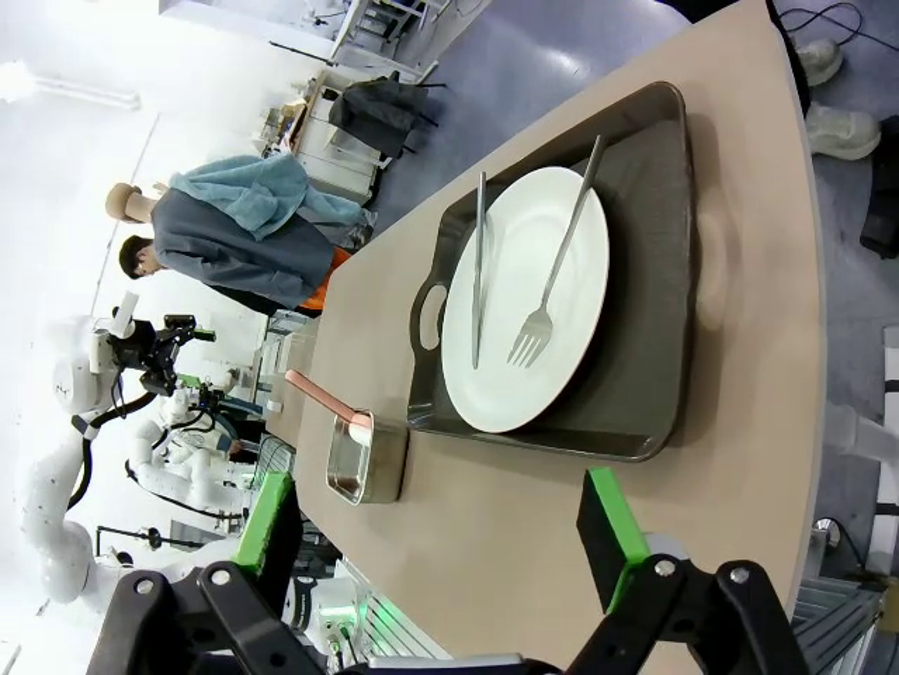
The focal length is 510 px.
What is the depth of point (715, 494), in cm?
27.2
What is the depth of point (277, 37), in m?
3.570
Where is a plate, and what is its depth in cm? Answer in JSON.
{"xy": [527, 303], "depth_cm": 46.6}
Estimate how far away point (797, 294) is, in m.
0.249
